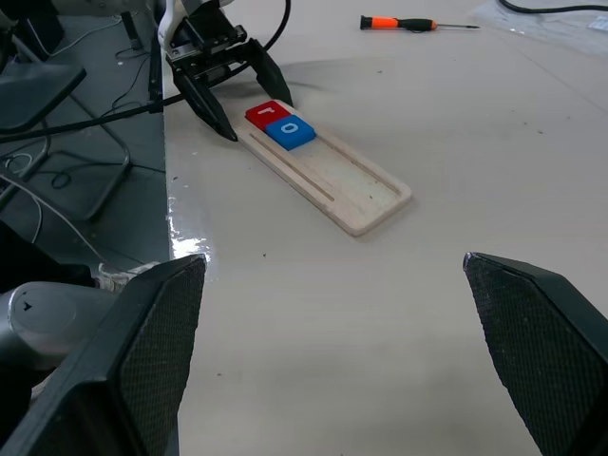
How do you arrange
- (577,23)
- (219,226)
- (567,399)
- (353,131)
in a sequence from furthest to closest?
(577,23)
(353,131)
(219,226)
(567,399)

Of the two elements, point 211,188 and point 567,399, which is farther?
point 211,188

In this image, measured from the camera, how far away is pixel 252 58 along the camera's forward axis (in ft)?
1.196

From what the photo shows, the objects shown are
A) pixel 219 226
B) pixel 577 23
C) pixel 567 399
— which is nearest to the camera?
pixel 567 399

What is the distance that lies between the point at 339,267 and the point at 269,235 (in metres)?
0.054

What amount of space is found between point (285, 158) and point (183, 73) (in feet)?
0.413

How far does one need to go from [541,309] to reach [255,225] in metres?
0.205

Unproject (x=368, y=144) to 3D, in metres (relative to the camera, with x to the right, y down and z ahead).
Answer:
(0.057, -0.069, 0.313)

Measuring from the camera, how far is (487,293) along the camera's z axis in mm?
90

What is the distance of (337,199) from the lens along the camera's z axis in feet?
0.867

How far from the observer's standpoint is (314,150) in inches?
12.00

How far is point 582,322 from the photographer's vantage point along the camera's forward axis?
0.209 ft

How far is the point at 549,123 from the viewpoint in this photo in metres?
0.320

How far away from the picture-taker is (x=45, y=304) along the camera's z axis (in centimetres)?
36.0

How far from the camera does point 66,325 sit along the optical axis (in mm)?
374

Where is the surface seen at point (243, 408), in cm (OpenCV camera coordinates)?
(-2.8, 8.9, 18.4)

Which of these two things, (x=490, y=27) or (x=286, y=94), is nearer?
(x=286, y=94)

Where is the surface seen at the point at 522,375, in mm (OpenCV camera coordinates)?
(46, 30, 76)

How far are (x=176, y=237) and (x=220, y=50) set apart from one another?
19.3cm

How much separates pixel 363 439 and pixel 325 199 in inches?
6.15

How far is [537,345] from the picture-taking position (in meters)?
0.072

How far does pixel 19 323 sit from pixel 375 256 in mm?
316
